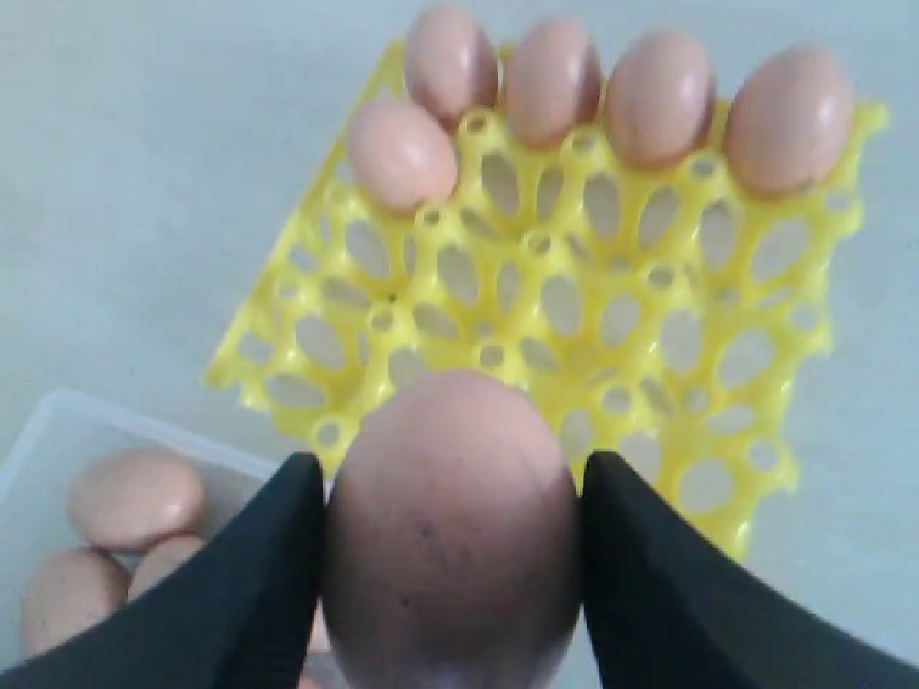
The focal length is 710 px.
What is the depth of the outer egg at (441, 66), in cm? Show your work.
Actual size ≈ 4.3 cm
Opposite edges: (407, 86), (488, 41)
Apparent size = √((488 − 407)² + (86 − 41)²) = 93 px
Depth = focal length × actual size / apparent size = 710 × 4.3 / 93 = 32.8 cm
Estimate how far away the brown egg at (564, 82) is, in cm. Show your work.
Actual size ≈ 4.0 cm
Opposite edges: (506, 82), (600, 82)
Apparent size = 600 − 506 = 94 px
Depth = focal length × actual size / apparent size = 710 × 4.0 / 94 = 30.2 cm
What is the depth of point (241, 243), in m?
0.388
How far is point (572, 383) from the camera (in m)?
0.275
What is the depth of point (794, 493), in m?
0.267
